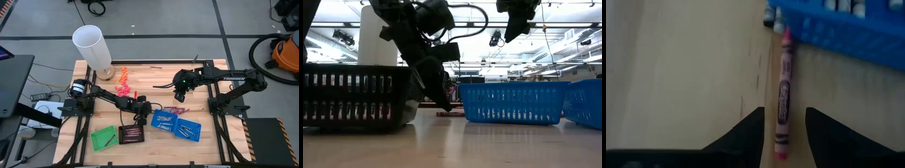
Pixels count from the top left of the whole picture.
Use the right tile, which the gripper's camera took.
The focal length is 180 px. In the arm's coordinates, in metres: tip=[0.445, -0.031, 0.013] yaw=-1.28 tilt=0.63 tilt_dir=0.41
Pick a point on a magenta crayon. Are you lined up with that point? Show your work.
Magenta crayon: at (782, 89)
Spot straight below the gripper: (786, 117)
Gap right in the picture ≈ -0.002 m
Gap up in the picture ≈ 0.017 m
Picture right, in the arm's axes = (cos(yaw), sin(yaw)) = (cos(-1.28), sin(-1.28)) = (0.287, -0.958)
Picture up, in the arm's axes = (-sin(yaw), cos(yaw)) = (0.958, 0.287)
Move = gap right × picture right + gap up × picture up = -0.002 × (0.287, -0.958) + 0.017 × (0.958, 0.287) = (0.016, 0.007) m
Target = tip + move = (0.445, -0.031) + (0.016, 0.007) = (0.461, -0.024) m
Length of the move = √(0.016² + 0.007²) = 0.017 m
Lined up (within 0.02 m)? 0.017 < 0.02, so yes
